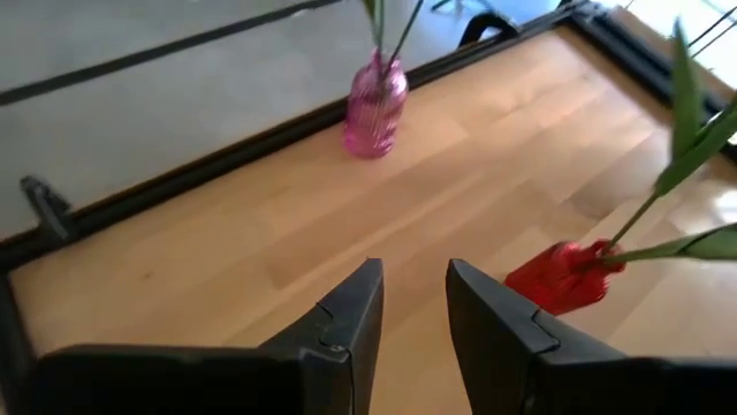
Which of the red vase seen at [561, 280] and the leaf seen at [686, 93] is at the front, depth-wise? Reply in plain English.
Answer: Of the red vase seen at [561, 280] and the leaf seen at [686, 93], the one in front from the camera's view is the leaf.
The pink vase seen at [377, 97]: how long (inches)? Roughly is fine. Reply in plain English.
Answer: Along its longest axis, the pink vase seen at [377, 97] measures 5 in.
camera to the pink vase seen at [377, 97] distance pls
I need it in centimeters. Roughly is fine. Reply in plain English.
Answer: The camera sees the pink vase seen at [377, 97] at a depth of 38 cm.
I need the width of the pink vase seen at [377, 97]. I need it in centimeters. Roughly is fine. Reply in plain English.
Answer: Edge to edge, the pink vase seen at [377, 97] spans 6 cm.
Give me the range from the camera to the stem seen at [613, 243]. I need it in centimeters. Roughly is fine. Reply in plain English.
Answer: Along the camera's viewing axis, the stem seen at [613, 243] is 30 cm out.
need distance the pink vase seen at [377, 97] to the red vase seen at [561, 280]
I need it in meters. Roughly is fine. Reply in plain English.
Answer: In the real scene, the pink vase seen at [377, 97] and the red vase seen at [561, 280] are separated by 0.25 m, point to point.
